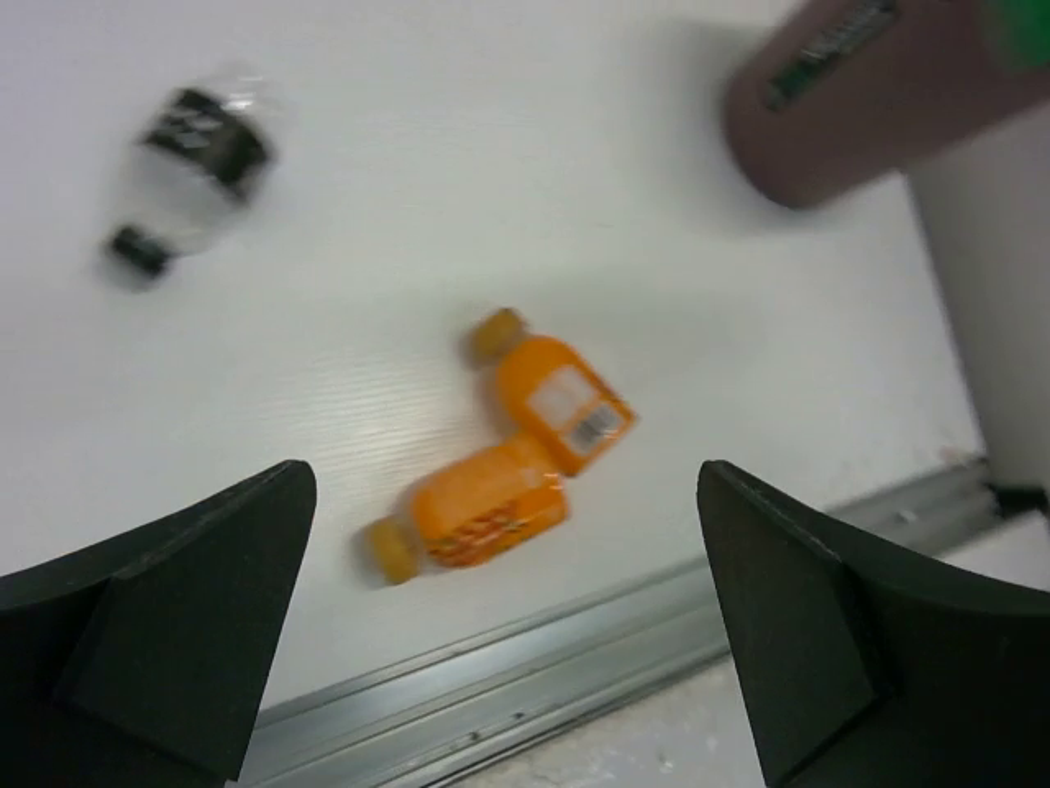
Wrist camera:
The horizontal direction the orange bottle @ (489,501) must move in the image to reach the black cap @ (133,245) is left.
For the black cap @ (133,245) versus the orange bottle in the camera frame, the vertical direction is up.
